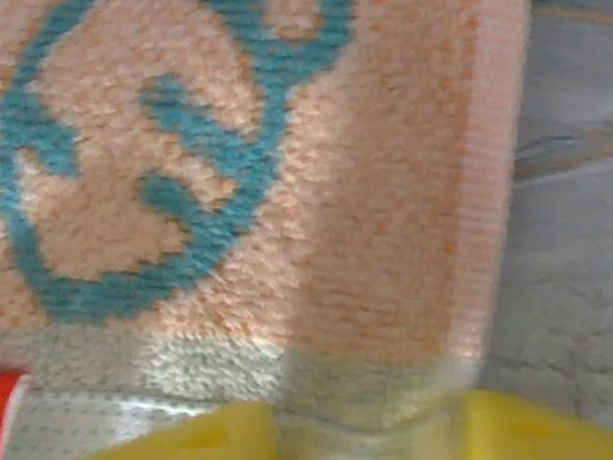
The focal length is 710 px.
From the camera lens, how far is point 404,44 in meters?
0.091

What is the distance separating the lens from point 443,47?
90mm

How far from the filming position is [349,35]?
0.092 metres

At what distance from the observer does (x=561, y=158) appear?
0.299 ft

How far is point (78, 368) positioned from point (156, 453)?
0.027 m

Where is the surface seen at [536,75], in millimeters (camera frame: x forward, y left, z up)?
(91, -31, 21)

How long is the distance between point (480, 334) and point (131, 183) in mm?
51

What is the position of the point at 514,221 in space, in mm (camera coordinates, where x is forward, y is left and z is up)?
(93, -28, 1)

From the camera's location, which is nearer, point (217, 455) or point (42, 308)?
point (217, 455)

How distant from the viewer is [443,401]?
93mm

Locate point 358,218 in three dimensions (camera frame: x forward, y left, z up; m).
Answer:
(0.093, -0.007, 0.002)

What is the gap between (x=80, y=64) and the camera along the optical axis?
0.098 meters

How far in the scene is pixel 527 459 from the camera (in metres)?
0.074

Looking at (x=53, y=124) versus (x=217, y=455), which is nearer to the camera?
(x=217, y=455)

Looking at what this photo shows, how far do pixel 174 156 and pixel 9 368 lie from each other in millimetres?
38

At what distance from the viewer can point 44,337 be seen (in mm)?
102

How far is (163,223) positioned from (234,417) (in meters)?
0.027

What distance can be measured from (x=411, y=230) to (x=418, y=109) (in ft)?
0.052

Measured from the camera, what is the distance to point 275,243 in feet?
0.311
